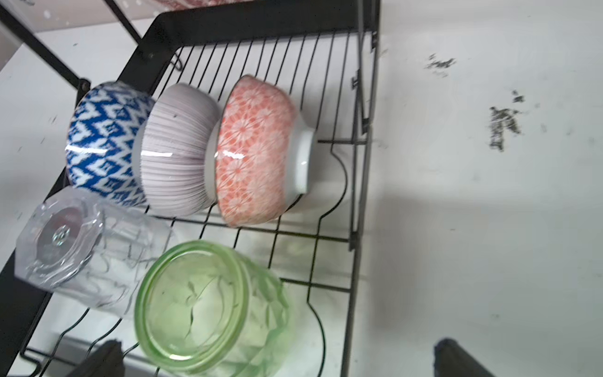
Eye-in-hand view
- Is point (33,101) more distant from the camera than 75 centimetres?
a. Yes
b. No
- b. No
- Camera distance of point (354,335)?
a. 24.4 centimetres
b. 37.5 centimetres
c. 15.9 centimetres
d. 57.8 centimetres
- a. 24.4 centimetres
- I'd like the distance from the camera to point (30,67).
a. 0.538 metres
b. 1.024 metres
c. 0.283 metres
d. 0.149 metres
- a. 0.538 metres
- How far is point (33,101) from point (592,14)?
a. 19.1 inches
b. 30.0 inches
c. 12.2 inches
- b. 30.0 inches
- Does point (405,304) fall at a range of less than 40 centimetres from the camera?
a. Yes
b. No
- a. Yes
